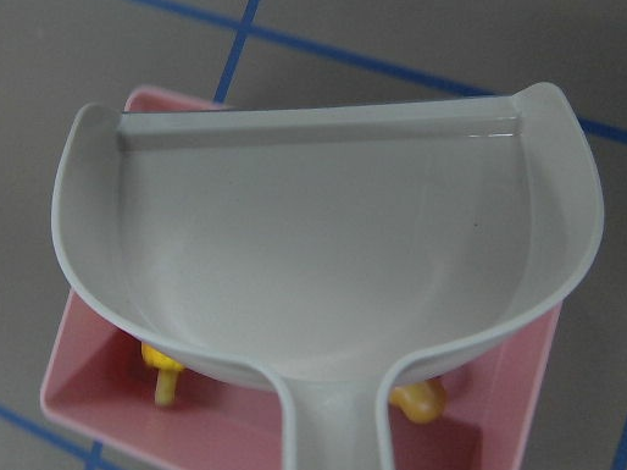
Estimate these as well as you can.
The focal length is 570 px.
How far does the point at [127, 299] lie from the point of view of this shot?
0.233 meters
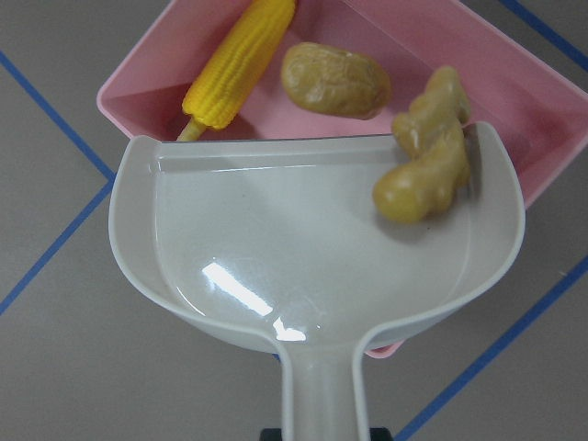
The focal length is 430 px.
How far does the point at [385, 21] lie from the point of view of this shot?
0.414 meters
